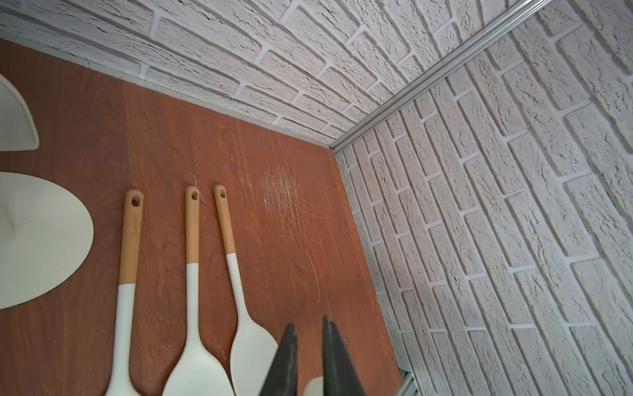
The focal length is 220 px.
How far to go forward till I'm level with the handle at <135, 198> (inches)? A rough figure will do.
9 inches

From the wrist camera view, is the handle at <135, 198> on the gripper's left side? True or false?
true

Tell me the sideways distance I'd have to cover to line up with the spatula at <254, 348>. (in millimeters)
89 millimeters to the left

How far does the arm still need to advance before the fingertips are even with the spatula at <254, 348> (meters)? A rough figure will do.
0.15 meters

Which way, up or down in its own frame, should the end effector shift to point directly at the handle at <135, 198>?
down

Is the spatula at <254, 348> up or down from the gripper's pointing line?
down

